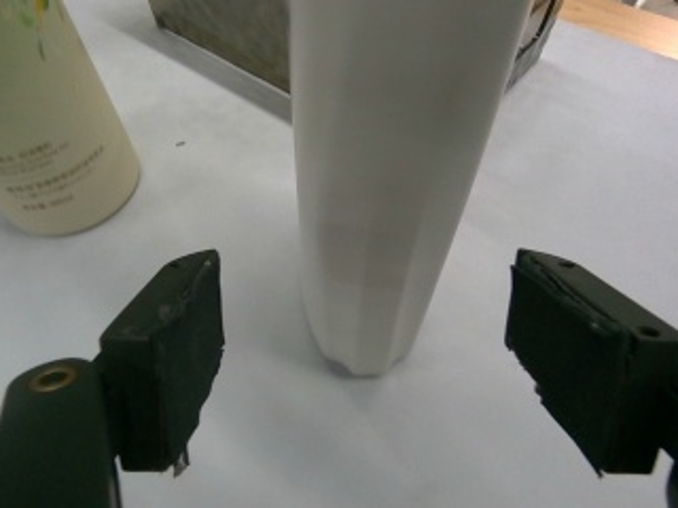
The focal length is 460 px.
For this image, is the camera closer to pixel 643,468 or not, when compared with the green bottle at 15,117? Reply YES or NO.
YES
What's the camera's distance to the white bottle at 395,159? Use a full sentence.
Measured from the camera, the white bottle at 395,159 is 116 millimeters away.
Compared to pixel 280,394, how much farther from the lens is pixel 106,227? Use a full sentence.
With pixel 280,394 set to zero depth, pixel 106,227 sits at 47 millimeters.
